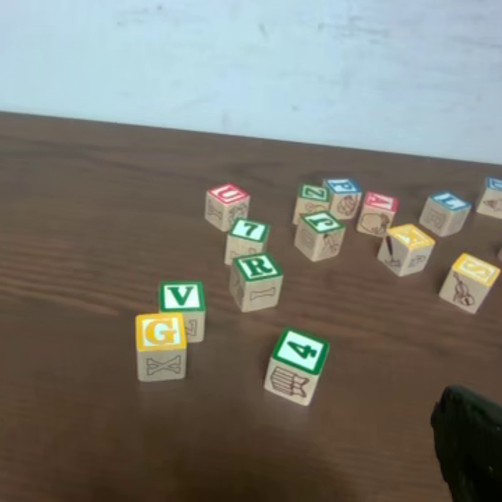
From the wrist camera view, how far is the green block seen at column 300, row 349 from the fingertips? Roughly 19 cm
